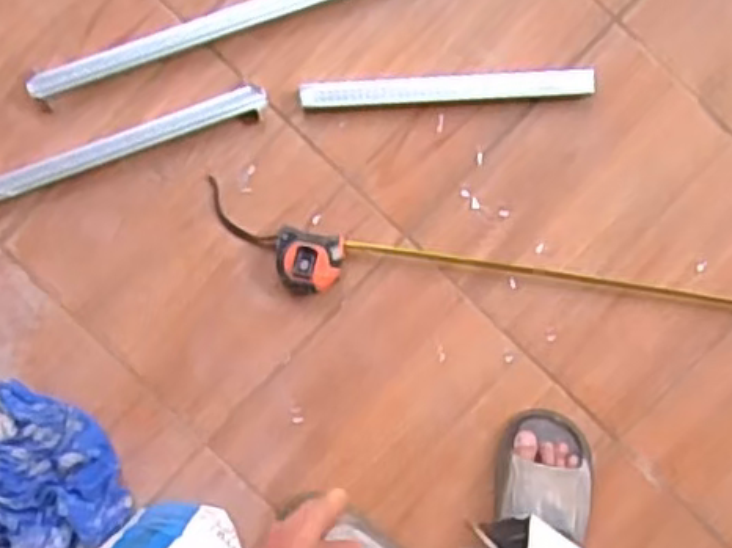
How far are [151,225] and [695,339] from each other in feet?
2.482

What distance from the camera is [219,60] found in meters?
1.282

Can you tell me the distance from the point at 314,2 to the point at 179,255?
385 mm

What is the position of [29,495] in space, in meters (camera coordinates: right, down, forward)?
(-0.458, 0.302, 1.304)

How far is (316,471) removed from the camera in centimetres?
131.4

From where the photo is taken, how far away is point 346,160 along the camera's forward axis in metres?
1.284

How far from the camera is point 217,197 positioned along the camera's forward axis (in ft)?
4.264

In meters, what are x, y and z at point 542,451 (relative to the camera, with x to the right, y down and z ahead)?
(0.235, 0.236, 1.246)

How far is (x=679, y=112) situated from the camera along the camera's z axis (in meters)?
1.236

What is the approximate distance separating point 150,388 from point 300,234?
1.013 feet

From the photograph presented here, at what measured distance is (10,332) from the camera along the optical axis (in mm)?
1346

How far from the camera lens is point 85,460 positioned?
132.1 cm

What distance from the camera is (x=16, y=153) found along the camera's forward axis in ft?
4.311

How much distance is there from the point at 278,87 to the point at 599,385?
0.589 meters

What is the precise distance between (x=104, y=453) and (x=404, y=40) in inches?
27.48

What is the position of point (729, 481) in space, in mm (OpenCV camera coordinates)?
(497, 283, 1270)

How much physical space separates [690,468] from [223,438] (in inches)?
25.37

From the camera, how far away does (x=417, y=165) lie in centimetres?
127.6
